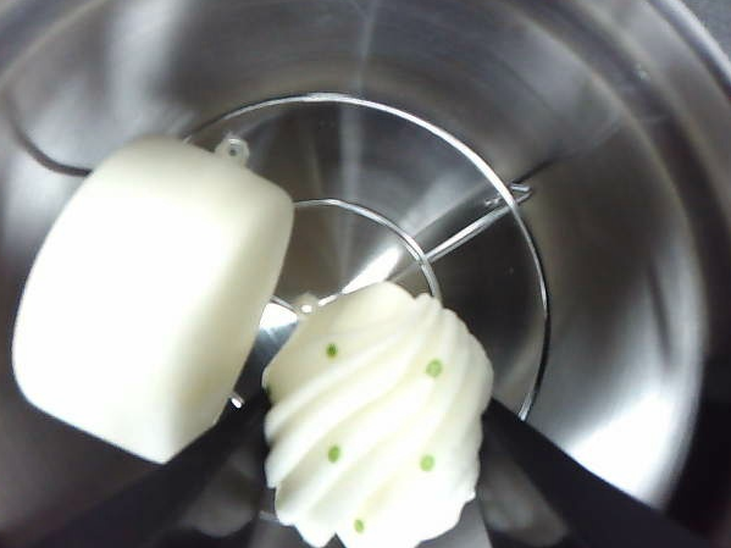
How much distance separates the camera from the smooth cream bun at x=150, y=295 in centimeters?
The camera sees the smooth cream bun at x=150, y=295 at a depth of 9.2 centimeters.
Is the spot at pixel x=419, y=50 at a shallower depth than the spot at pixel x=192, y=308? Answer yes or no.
no
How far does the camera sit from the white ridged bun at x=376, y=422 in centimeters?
The picture puts the white ridged bun at x=376, y=422 at a depth of 10.8 centimeters.
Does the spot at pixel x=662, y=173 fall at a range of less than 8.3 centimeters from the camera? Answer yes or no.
no
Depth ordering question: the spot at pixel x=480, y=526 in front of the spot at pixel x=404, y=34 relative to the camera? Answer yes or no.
no
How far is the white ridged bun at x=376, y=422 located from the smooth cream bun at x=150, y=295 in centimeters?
Measured point to point, the white ridged bun at x=376, y=422 and the smooth cream bun at x=150, y=295 are 4.9 centimeters apart.
